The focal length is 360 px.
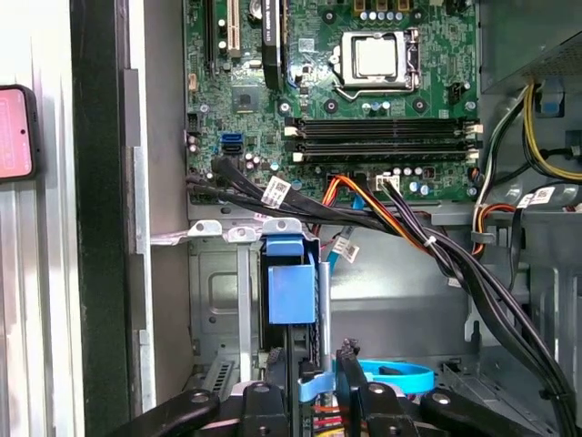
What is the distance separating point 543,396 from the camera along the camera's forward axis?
0.197 metres

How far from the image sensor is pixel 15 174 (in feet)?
0.984

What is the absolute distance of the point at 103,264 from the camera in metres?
0.142

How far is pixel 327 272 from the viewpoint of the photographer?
0.569ft

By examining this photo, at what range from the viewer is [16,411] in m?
0.318

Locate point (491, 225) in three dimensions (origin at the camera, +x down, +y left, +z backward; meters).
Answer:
(0.002, -0.158, -0.281)

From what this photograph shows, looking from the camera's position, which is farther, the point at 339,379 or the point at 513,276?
the point at 513,276

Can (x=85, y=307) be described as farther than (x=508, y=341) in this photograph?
No

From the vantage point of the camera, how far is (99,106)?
14.0 cm

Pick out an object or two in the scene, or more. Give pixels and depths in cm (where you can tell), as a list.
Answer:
- green motherboard (364, 91): 29.9 cm
- flat blue data cable (391, 373)
- drive cage (291, 293): 16.1 cm

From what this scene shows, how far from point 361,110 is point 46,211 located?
0.941 feet

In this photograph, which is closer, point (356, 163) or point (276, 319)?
point (276, 319)

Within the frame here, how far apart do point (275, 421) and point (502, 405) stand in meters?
0.242

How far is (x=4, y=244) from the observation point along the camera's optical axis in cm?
31.4

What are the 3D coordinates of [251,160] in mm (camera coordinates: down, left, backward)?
(-51, 33, -297)

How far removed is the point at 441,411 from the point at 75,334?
12.72 inches

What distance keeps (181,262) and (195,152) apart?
0.090m

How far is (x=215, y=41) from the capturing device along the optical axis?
0.294 m
